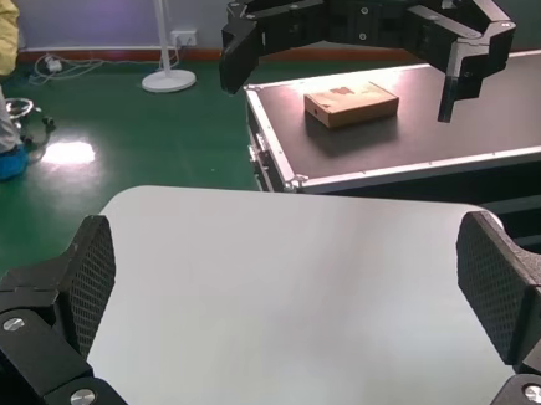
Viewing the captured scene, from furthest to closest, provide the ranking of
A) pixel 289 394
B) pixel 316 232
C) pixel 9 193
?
pixel 9 193 → pixel 316 232 → pixel 289 394

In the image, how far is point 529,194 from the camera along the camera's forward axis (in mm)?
1589

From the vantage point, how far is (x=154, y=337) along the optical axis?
0.610 m

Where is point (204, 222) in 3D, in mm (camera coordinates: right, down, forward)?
(-98, 30, 793)

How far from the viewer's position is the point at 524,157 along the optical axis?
1.504 meters

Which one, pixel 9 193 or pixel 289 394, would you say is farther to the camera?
pixel 9 193

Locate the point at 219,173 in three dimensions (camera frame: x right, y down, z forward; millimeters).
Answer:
(-250, -141, 2616)

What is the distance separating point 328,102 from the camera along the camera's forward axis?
170.3cm

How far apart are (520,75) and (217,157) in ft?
4.673

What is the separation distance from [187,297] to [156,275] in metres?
0.063

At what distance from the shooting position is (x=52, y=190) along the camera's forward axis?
2.409 m

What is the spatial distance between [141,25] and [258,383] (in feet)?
11.956

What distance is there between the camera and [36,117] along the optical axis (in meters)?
3.035

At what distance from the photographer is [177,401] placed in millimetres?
538

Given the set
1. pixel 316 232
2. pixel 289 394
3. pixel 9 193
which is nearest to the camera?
pixel 289 394

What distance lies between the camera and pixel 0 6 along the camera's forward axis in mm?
2380

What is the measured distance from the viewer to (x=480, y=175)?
1499 millimetres

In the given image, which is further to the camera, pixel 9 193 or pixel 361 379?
pixel 9 193

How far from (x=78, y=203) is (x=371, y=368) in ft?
6.568

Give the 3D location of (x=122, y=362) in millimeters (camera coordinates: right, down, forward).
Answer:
(-161, 174, 581)

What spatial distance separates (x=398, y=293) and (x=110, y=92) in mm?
3103

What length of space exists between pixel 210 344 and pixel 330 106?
3.959ft

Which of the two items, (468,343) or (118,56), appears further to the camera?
(118,56)
